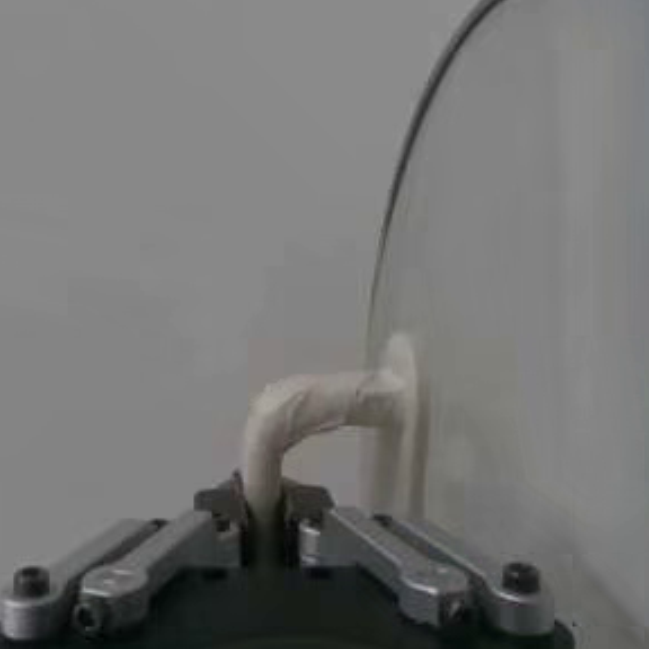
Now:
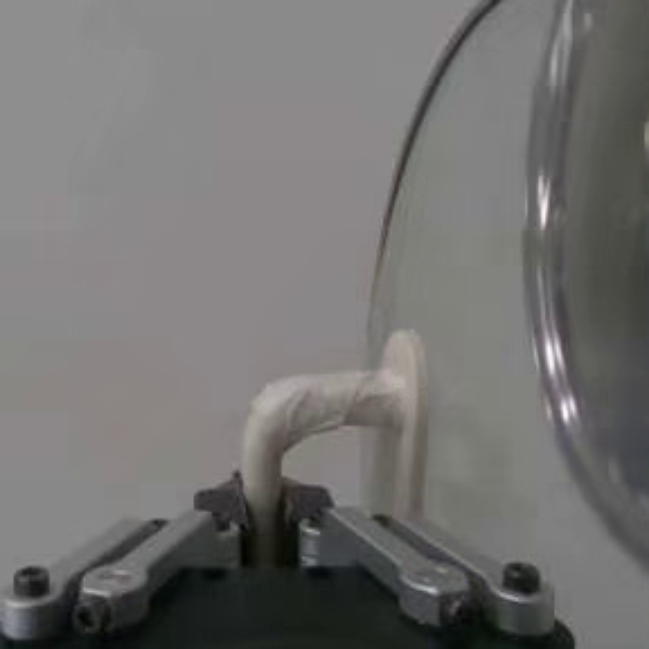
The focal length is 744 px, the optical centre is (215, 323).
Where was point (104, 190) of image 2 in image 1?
out of view
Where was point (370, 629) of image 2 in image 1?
on the gripper
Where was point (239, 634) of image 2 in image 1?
on the gripper
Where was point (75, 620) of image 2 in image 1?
on the gripper
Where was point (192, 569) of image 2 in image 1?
on the gripper
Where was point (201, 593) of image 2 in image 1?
on the gripper
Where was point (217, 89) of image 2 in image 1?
out of view
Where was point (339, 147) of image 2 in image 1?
out of view
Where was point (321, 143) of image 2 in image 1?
out of view
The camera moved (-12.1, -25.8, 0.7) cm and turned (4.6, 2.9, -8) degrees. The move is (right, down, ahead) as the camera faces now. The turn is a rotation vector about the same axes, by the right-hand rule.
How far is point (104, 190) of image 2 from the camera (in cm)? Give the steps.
Match in image 1: out of view, so can't triangulate
Estimated depth ≈ 53.8 cm
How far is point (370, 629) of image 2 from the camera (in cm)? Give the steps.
Match in image 1: it moves with the camera, so can't triangulate
Estimated depth ≈ 15.3 cm
